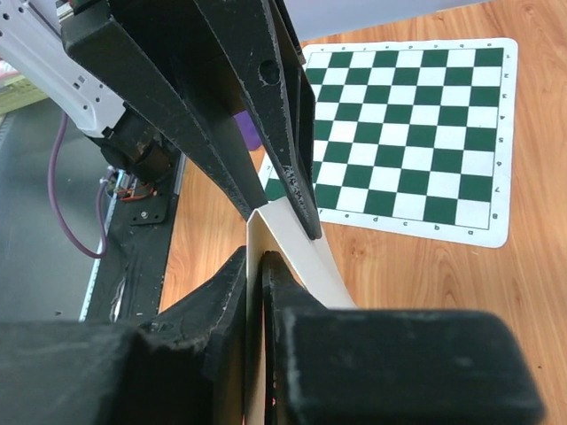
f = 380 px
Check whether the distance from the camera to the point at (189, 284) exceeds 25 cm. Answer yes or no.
yes
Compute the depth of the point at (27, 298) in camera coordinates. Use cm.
Depth: 59.2 cm.
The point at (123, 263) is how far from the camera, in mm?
I'd say 572 mm.
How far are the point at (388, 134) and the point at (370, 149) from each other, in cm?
3.4 cm
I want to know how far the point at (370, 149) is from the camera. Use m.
About 0.546 m from the camera.
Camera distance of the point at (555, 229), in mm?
Somewhere near 435 mm.
